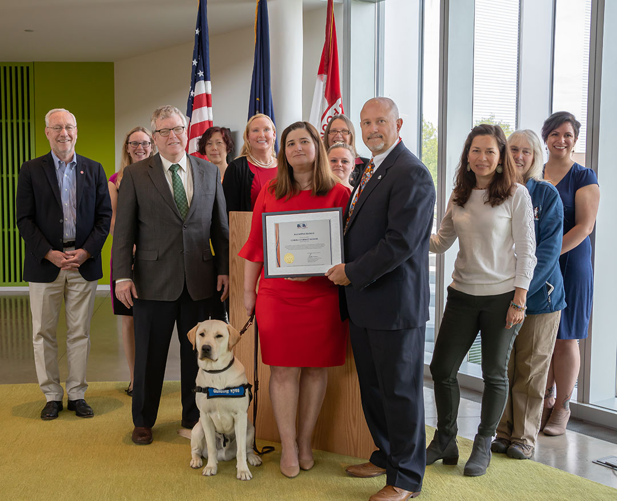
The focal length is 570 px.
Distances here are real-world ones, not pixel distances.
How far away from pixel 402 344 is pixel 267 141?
158cm

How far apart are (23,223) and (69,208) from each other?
28cm

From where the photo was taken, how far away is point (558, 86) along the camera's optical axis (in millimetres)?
3986

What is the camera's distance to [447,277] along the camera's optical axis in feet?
15.3

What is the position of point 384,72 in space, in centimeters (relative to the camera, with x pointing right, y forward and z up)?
(78, 590, 185)

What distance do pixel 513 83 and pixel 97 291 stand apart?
7.32 m

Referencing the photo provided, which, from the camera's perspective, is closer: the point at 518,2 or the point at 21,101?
the point at 518,2

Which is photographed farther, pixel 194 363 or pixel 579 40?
pixel 579 40

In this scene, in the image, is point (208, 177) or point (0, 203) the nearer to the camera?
point (208, 177)

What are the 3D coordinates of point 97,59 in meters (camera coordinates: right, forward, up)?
(-3.37, 9.12, 3.06)

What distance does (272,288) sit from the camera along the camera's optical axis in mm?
2713

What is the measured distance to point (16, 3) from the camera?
6.49m

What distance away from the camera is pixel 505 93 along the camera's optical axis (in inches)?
175

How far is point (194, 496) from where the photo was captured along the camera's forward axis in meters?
2.54

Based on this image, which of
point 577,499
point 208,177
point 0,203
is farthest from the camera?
point 0,203

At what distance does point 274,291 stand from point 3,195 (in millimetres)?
8210

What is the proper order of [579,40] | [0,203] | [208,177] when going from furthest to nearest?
1. [0,203]
2. [579,40]
3. [208,177]

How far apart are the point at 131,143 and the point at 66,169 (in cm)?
52

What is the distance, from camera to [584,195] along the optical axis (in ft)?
10.9

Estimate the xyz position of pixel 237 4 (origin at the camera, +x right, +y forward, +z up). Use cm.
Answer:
(-81, 650, 281)

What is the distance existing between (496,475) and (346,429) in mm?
771

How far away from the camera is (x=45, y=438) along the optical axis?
3.21 metres

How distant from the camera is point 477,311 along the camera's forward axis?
2.75 metres
